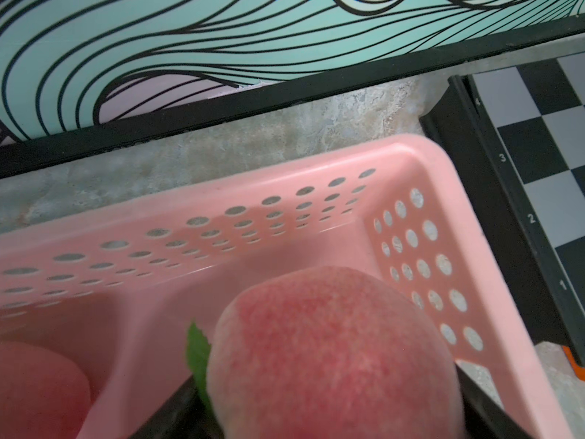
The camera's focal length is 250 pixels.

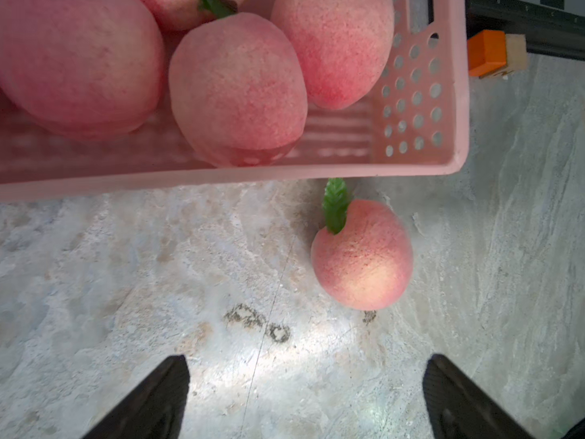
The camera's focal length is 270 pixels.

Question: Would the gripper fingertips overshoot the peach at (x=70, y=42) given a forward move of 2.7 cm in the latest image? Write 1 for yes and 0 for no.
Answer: 0

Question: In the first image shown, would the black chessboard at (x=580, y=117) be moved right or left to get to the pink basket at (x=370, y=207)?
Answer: left

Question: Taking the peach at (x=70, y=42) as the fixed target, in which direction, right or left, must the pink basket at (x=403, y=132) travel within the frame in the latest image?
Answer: left

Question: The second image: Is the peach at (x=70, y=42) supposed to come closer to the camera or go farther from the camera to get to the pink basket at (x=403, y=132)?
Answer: farther

